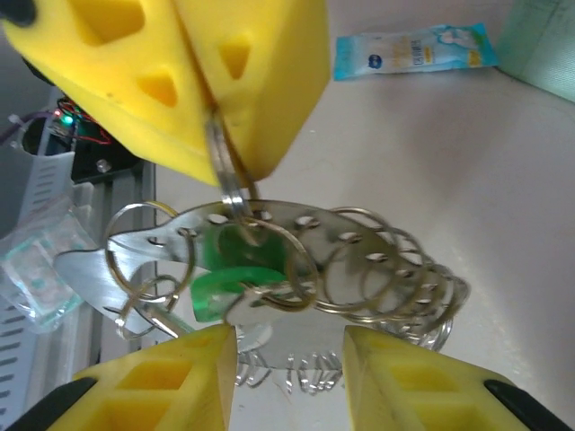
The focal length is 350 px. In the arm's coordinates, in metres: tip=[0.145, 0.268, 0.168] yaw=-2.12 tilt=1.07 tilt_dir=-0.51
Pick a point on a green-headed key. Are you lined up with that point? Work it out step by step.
Green-headed key: pixel (225, 285)
Going straight down, the gripper lands at: (305, 409)
Gap right in the picture ≈ -0.015 m
Gap up in the picture ≈ 0.009 m
Picture right, in the arm's axes = (cos(yaw), sin(yaw)) = (cos(-2.12), sin(-2.12)) = (-0.522, -0.853)
Picture up, in the arm's axes = (-sin(yaw), cos(yaw)) = (0.853, -0.522)
Move = gap right * picture right + gap up * picture up = -0.015 * (-0.522, -0.853) + 0.009 * (0.853, -0.522) = (0.016, 0.008) m
New position = tip + move = (0.145, 0.268) + (0.016, 0.008) = (0.161, 0.276) m
Length of the move = sqrt(0.016^2 + 0.008^2) = 0.018 m
Lined up (within 0.02 m)? 0.018 < 0.02, so yes
